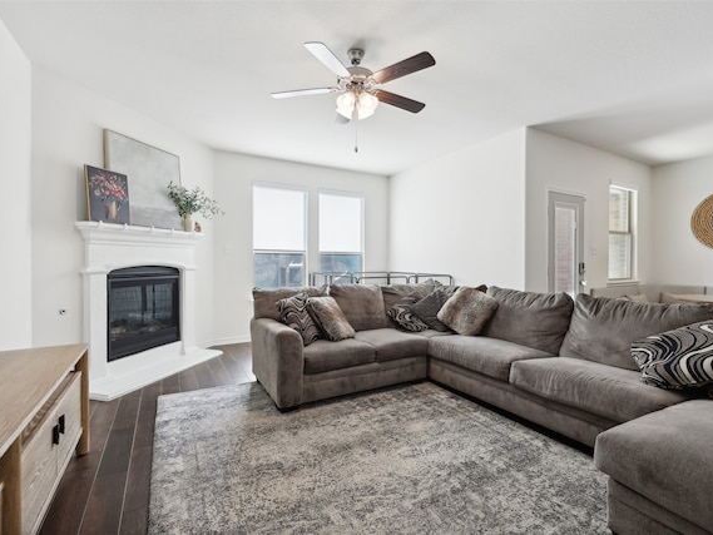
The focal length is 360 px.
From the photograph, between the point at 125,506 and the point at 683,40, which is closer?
the point at 125,506

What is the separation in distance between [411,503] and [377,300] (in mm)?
2198

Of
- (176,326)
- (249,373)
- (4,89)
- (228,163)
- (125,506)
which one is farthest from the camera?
(228,163)

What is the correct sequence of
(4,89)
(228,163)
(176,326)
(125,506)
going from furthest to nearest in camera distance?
(228,163)
(176,326)
(4,89)
(125,506)

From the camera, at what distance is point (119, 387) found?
308 centimetres

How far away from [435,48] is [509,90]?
1.02m

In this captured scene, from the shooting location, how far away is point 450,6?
2.12 m

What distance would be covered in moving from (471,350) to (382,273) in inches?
141

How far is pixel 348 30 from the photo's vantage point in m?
2.33

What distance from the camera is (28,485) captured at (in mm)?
1287

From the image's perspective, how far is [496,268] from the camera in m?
4.40

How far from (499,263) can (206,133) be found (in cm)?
384

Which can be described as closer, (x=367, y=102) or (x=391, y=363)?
(x=367, y=102)

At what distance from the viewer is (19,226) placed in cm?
257

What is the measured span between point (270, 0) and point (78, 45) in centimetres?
153

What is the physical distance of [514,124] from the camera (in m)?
3.96

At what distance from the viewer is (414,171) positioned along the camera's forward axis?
5.75 metres

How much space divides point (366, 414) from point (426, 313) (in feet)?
4.40

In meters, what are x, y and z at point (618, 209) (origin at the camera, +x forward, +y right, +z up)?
(5.49, 4.00, 0.88)

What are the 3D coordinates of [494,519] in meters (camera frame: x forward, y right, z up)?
(1.53, 0.59, -1.07)

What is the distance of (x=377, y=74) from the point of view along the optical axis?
2319 millimetres

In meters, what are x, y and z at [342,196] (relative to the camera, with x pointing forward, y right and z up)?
(5.97, -0.23, 1.19)

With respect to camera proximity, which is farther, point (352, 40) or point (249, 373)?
point (249, 373)
